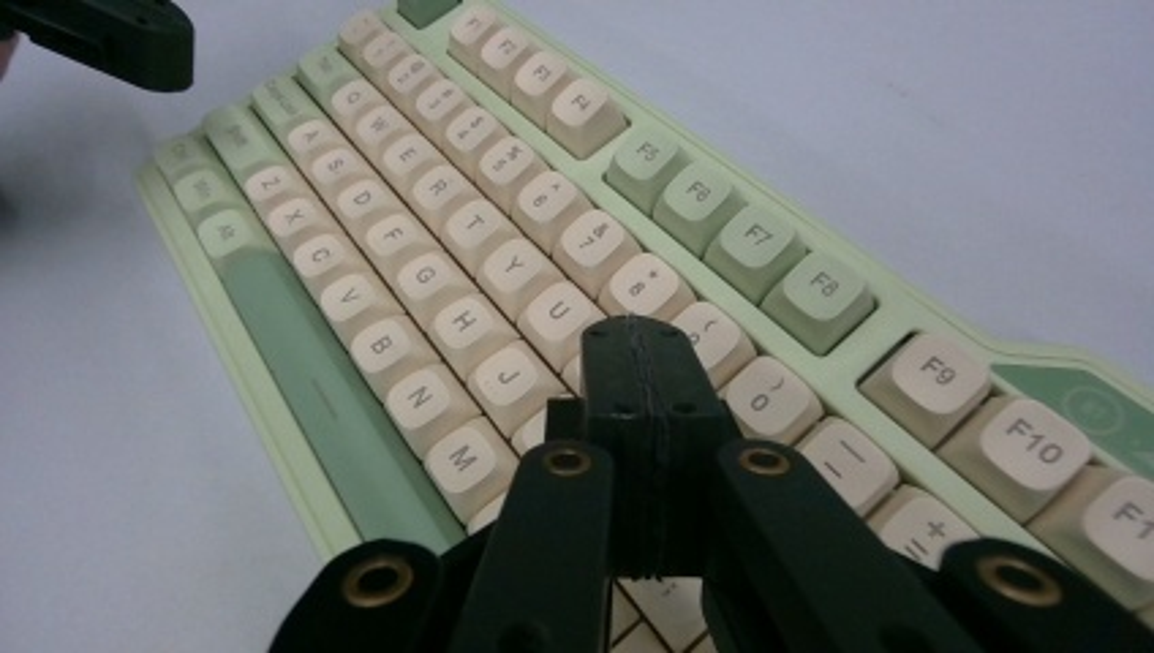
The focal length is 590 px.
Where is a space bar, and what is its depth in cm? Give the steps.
Pixel: (396, 504)
Opposite edges: (302, 429), (366, 388)
Size in pixels = √((366 - 302)² + (429 - 388)²) = 76 px
Real size ≈ 1.8 cm
Distance = focal length · real size / size in pixels = 590 · 1.8 / 76 = 14.0 cm
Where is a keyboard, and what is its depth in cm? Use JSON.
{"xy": [442, 199], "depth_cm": 16.7}
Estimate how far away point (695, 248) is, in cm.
14.8
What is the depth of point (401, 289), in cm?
15.5
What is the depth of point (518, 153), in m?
0.166
